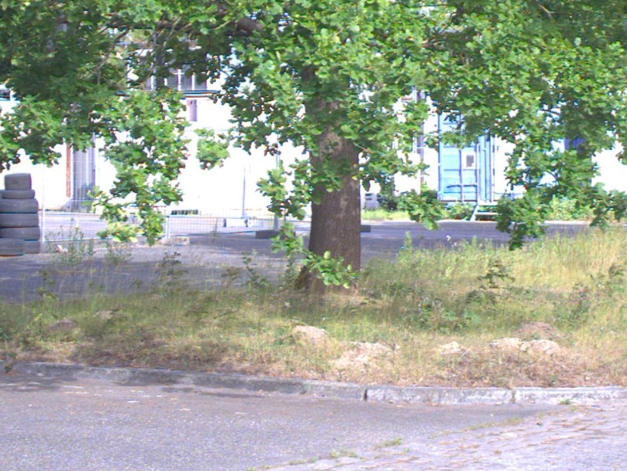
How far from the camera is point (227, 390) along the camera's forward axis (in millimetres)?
15778

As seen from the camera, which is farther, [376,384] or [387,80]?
[376,384]

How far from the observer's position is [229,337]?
17022 millimetres

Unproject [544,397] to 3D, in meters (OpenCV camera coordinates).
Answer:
(1.49, 1.04, 15.08)

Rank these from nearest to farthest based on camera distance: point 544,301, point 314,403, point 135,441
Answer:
point 135,441 < point 314,403 < point 544,301

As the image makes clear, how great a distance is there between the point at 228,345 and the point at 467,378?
203 centimetres

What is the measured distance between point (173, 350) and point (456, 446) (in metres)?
4.04

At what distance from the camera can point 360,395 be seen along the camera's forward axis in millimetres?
15312

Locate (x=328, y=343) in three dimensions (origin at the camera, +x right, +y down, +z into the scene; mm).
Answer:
(103, 749, 16323)

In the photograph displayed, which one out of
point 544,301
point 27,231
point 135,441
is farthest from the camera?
point 27,231

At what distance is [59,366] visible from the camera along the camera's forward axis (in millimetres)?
16541

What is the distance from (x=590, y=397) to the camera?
1513 cm

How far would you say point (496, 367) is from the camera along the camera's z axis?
15.6 m

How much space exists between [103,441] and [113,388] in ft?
9.98

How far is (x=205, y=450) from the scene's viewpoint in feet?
41.0

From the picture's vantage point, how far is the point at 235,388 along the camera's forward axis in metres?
15.8

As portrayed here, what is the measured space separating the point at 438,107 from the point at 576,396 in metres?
2.09

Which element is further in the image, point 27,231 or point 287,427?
point 27,231

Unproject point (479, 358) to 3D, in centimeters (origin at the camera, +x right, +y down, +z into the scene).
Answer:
(113, 83, 1588)

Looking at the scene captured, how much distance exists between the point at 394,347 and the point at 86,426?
349 cm

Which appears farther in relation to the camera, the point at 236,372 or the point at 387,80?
the point at 236,372

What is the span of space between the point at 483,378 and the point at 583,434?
1681 mm

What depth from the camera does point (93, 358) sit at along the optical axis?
658 inches
